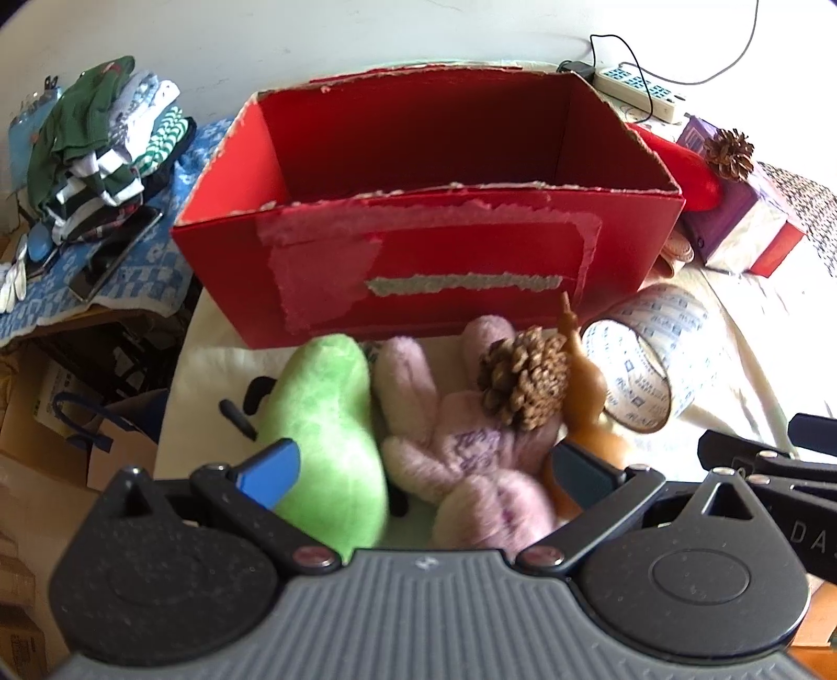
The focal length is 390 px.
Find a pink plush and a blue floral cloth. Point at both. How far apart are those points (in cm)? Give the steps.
Pink plush: pixel (449, 454), depth ≈ 19.4 cm
Blue floral cloth: pixel (152, 279), depth ≈ 34.5 cm
Offset in the image plane ≈ 34.3 cm
Depth offset = 34.5 - 19.4 = 15.1 cm
Straight-line distance = √(offset in the image plane² + depth offset²) = √(34.3² + 15.1²) = 37.5 cm
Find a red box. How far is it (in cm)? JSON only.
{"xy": [417, 201], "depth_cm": 17.2}
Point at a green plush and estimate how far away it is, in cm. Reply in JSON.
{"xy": [318, 405], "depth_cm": 18.9}
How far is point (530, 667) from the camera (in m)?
0.036
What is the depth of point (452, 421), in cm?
20.3
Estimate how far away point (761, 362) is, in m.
0.252
